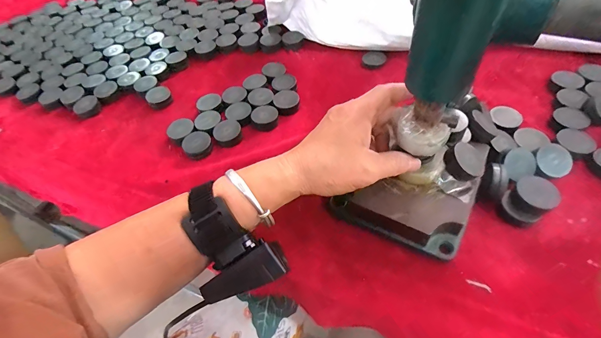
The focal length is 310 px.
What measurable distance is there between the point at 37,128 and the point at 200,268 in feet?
1.22

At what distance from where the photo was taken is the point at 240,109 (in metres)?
0.39

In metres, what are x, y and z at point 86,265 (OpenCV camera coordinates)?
(-0.151, 0.068, 0.220)

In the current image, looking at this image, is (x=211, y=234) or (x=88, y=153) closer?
(x=211, y=234)

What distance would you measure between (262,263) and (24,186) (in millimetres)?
445

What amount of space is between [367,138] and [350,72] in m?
0.22

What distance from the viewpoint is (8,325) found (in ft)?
0.58

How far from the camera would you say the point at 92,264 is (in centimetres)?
22.0

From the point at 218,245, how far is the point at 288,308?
207 millimetres

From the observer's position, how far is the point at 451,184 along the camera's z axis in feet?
0.89

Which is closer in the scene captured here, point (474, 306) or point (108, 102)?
point (474, 306)

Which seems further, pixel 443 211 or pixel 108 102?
pixel 108 102

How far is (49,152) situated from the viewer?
41.4 cm

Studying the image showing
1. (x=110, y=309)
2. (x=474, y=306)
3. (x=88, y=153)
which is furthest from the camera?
(x=88, y=153)

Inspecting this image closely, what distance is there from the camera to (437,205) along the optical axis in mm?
267

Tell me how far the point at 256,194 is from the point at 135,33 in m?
0.47

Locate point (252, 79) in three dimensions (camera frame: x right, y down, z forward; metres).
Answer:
(-0.066, -0.125, 0.435)

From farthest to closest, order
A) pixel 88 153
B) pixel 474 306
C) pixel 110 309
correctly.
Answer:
pixel 88 153 > pixel 474 306 > pixel 110 309

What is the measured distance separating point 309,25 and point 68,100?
1.203 feet

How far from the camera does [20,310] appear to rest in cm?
18.4

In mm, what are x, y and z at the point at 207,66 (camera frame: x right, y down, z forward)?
(-140, -156, 472)

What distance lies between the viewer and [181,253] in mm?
238

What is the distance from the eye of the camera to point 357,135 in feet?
0.80
